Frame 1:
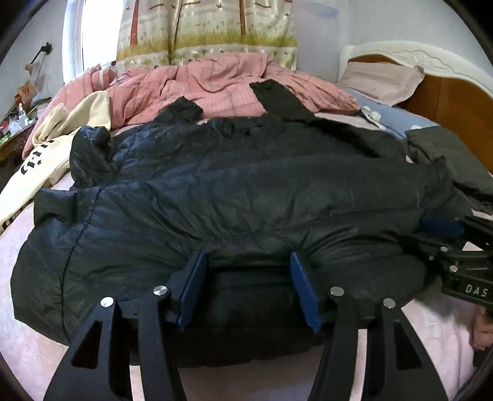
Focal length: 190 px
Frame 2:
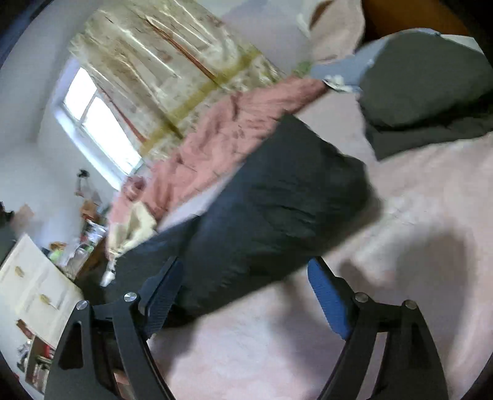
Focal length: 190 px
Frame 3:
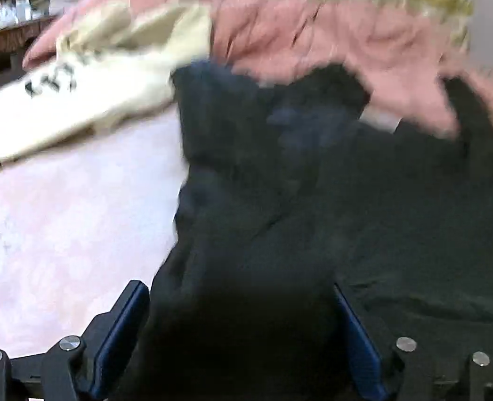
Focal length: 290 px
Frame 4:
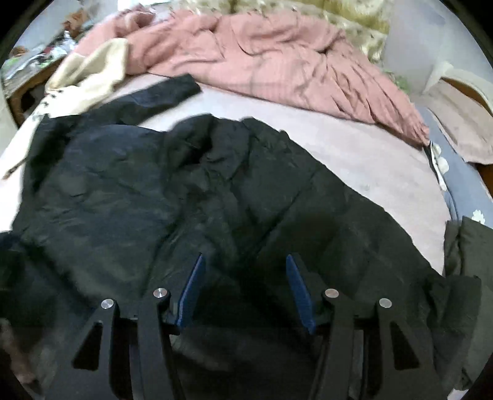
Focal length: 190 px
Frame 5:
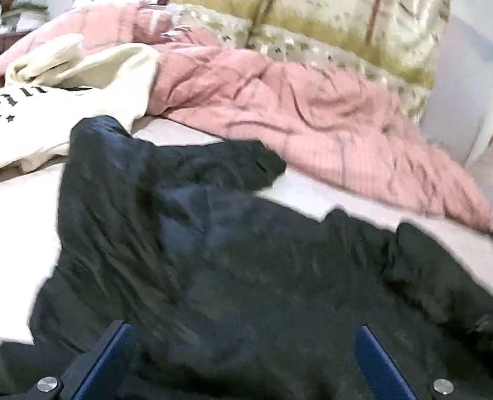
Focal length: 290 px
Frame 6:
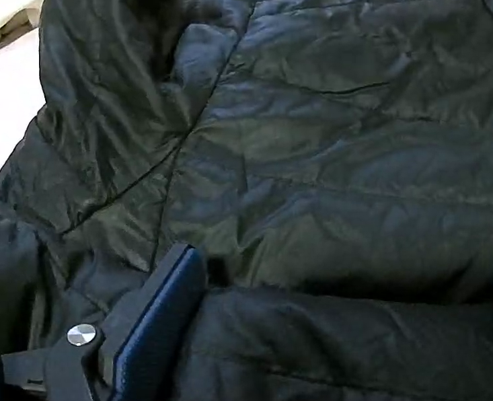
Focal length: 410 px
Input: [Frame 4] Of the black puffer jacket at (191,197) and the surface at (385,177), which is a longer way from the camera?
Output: the surface at (385,177)
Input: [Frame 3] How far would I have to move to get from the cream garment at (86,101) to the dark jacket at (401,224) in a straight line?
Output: approx. 14.6 inches
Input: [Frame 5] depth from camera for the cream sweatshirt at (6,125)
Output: approx. 11.7 inches
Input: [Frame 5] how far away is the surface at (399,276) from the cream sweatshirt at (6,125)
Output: approx. 20.9 inches
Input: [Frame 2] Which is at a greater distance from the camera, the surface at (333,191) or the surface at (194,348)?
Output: the surface at (194,348)
